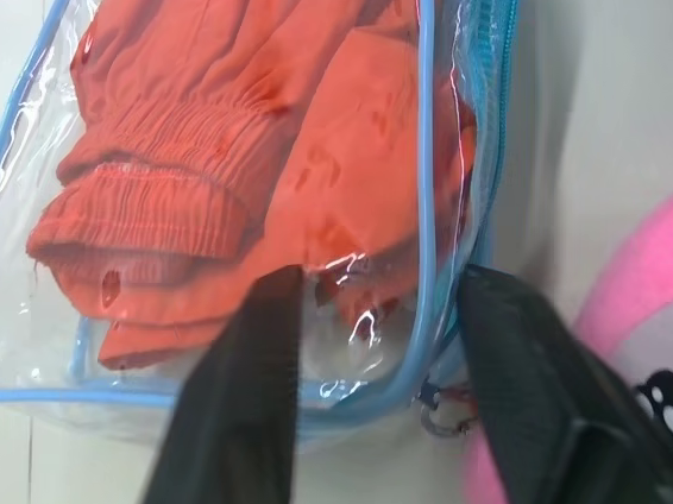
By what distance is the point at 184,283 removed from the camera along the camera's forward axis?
0.139 metres

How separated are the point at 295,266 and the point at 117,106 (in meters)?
0.103

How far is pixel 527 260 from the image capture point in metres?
0.127

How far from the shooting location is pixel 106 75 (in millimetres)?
169

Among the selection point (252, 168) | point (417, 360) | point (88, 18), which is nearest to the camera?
point (417, 360)

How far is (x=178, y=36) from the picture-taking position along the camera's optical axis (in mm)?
162

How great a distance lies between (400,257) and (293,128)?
53 millimetres

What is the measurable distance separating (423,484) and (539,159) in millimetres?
95

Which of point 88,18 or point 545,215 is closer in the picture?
point 545,215

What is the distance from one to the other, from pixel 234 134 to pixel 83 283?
0.070 metres

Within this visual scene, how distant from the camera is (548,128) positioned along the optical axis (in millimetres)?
137

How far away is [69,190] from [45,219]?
0.47 inches

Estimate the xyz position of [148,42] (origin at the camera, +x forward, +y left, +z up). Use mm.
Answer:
(167, 69, 77)

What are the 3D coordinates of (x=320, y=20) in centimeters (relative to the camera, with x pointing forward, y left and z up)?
(14.2, 0.5, 7.1)

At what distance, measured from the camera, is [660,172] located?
4.81 inches

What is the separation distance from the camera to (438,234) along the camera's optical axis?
0.106 metres

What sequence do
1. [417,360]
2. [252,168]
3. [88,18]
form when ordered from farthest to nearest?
[88,18] → [252,168] → [417,360]

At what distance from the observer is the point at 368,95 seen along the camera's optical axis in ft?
0.403

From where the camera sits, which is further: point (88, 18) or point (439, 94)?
point (88, 18)

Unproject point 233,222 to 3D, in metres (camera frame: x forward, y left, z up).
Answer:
(0.132, 0.029, 0.008)

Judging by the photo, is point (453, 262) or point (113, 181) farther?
point (113, 181)

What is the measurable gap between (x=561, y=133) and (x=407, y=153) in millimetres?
55

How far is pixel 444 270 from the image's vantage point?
0.335 feet
